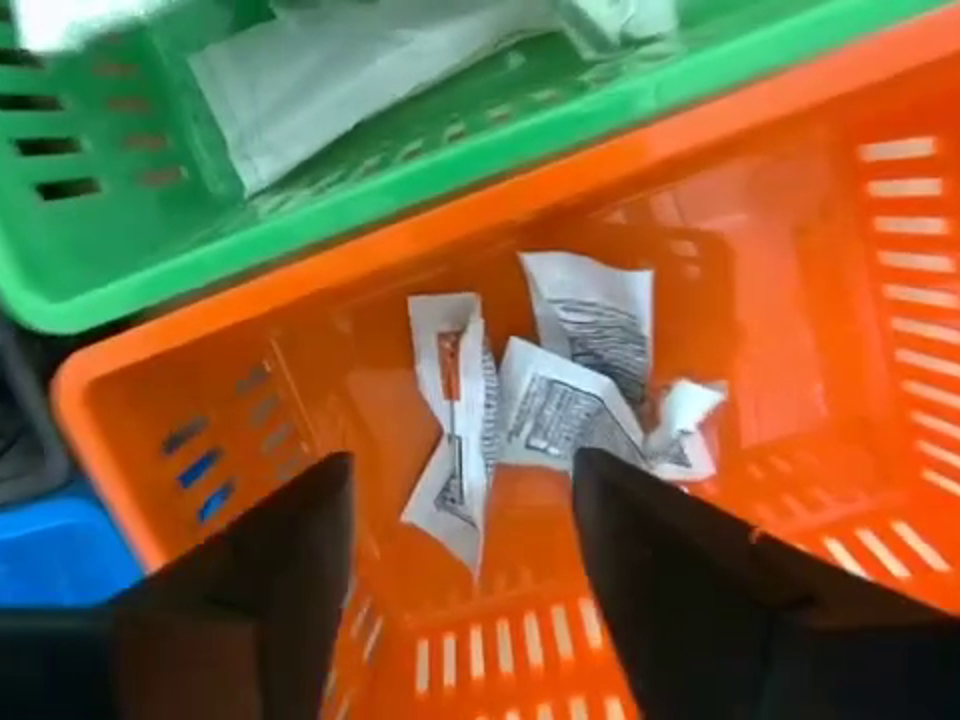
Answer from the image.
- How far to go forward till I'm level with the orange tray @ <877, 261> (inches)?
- Something like 1.2 in.
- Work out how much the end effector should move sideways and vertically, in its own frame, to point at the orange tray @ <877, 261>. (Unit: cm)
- Move 8.4 cm to the right and 3.0 cm up.
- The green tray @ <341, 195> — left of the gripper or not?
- yes
